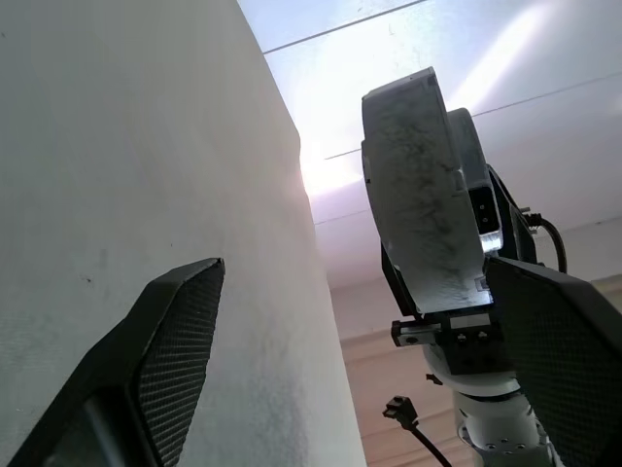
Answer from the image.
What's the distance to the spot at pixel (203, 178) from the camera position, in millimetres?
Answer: 286 millimetres
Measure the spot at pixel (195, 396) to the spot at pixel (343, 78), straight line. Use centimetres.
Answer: 88.0 centimetres
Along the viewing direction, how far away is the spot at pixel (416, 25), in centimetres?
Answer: 77.7 centimetres
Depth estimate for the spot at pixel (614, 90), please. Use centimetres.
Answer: 98.6 centimetres
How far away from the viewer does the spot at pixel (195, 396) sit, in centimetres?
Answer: 8.3 centimetres
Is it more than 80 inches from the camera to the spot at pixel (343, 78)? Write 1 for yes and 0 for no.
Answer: 0
